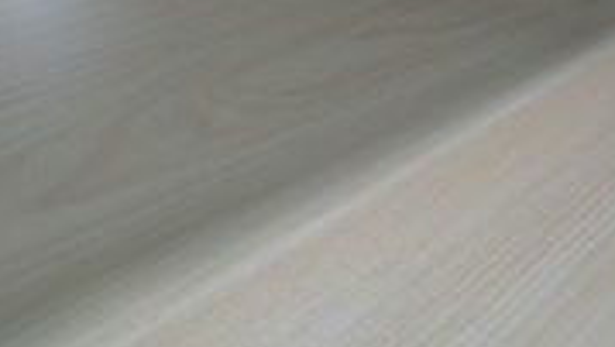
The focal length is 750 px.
| farther from viewpoint the point at (8, 12) vs the point at (121, 125) | point at (8, 12) |
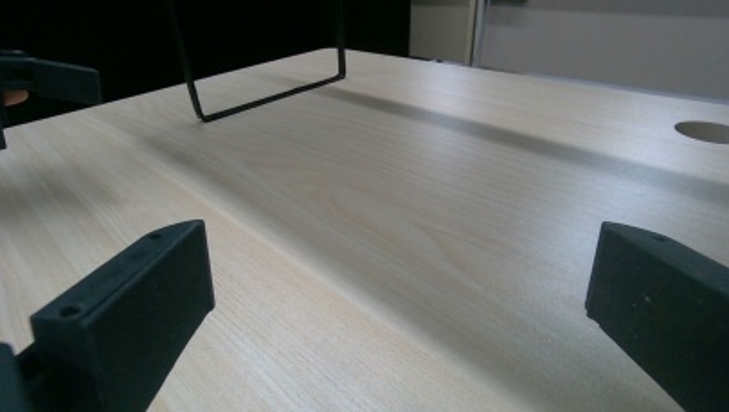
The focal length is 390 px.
| farther from viewpoint the point at (407, 330) vs the point at (312, 182) | point at (312, 182) |
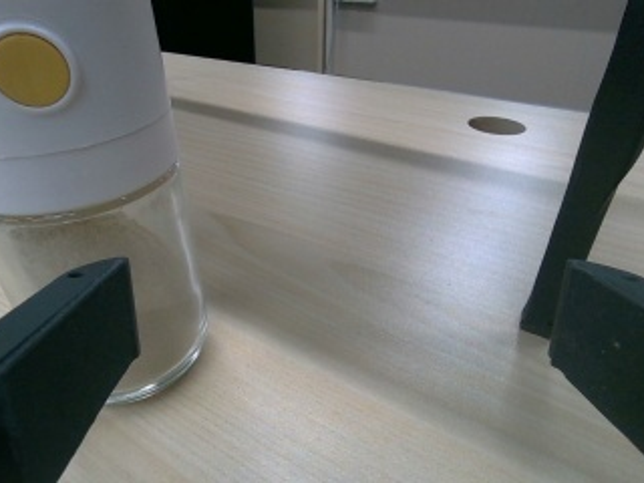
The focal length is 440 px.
| farther from viewpoint the point at (188, 349) vs the point at (540, 41) | point at (540, 41) |
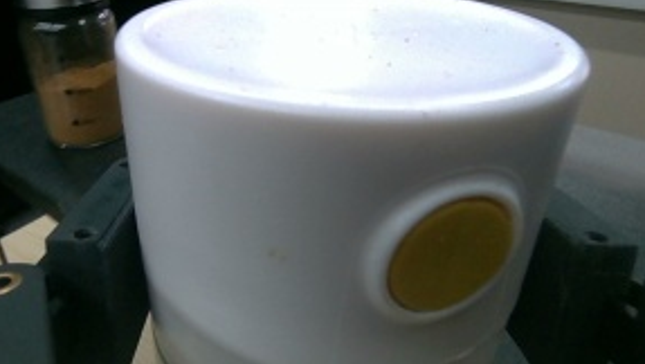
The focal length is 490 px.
| farther from viewpoint the point at (25, 120) vs the point at (378, 196) | point at (25, 120) |
